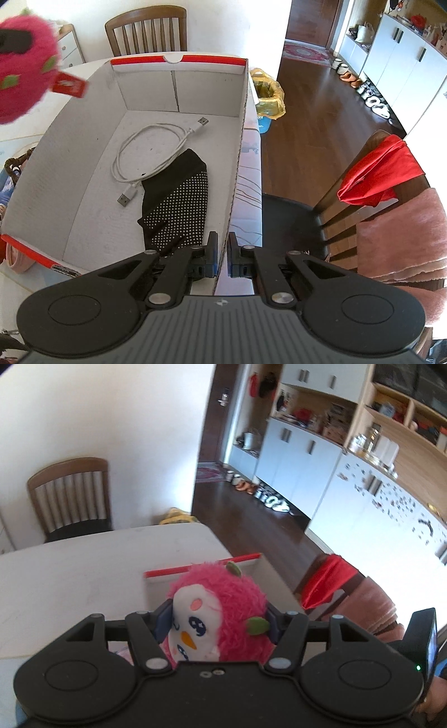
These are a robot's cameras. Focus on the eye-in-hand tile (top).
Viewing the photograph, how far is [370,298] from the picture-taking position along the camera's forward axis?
4.5 cm

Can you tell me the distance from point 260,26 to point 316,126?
0.793 meters

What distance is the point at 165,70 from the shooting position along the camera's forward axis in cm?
24.8

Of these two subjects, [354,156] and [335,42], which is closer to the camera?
[354,156]

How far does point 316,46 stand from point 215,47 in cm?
207.5

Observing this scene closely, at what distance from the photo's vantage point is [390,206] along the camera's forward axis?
12.25 inches

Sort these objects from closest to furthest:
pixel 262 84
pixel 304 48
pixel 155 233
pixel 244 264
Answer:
pixel 244 264 < pixel 155 233 < pixel 262 84 < pixel 304 48

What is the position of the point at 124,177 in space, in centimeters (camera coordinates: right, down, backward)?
(-13.0, -1.2, -25.5)

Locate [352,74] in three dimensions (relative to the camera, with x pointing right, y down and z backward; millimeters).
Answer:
(1471, -1249, -1755)

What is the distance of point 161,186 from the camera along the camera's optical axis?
0.777 ft

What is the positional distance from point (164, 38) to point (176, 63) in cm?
92.9

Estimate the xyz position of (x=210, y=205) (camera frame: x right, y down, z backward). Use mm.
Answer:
(-13, 22, -240)

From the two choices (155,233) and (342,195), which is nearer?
(155,233)

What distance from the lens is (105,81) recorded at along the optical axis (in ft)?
0.792

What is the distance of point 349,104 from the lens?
5.063 feet

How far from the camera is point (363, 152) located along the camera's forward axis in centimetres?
36.2

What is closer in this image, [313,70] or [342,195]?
[342,195]

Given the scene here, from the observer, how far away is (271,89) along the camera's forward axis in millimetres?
1108

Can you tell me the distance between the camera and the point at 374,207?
37.1 cm

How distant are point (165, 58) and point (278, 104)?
3.049 feet

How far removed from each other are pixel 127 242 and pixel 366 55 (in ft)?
8.390

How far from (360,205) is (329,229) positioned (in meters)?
0.181

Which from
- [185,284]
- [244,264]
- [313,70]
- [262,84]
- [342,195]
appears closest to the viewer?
[185,284]
